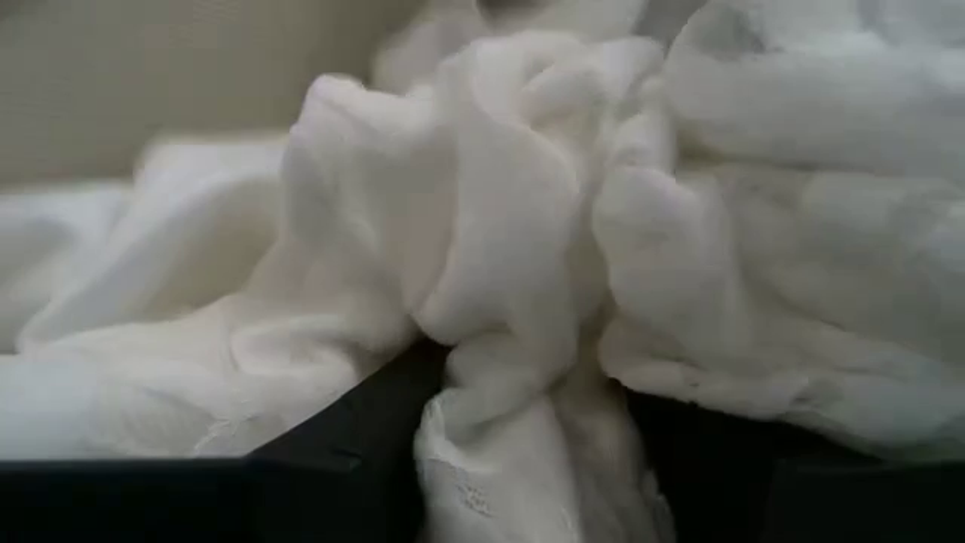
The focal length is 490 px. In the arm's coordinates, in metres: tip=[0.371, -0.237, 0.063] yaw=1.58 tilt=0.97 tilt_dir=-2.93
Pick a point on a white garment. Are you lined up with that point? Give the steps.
White garment: at (505, 383)
Going straight down, the gripper lands at: (533, 355)
Error right in the image ≈ 0.000 m
Error up in the image ≈ -0.015 m
Image right, in the arm's axes = (cos(yaw), sin(yaw)) = (cos(1.58), sin(1.58)) = (-0.009, 1.000)
Image up, in the arm's axes = (-sin(yaw), cos(yaw)) = (-1.000, -0.009)
Move = error right × image right + error up × image up = 0.000 × (-0.009, 1.000) + (-0.015) × (-1.000, -0.009) = (0.015, 0.000) m
New position = tip + move = (0.371, -0.237) + (0.015, 0.000) = (0.386, -0.237) m
Length of the move = √(0.015² + 0.000²) = 0.015 m
Lined up (within 0.02 m)? 0.015 < 0.02, so yes
